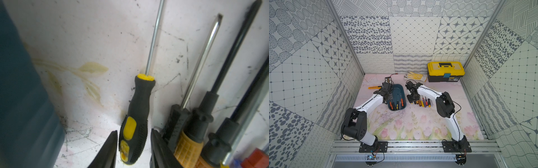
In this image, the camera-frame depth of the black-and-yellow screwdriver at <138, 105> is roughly 0.079 meters.
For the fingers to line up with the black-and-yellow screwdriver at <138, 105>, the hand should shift 0.004 meters right.
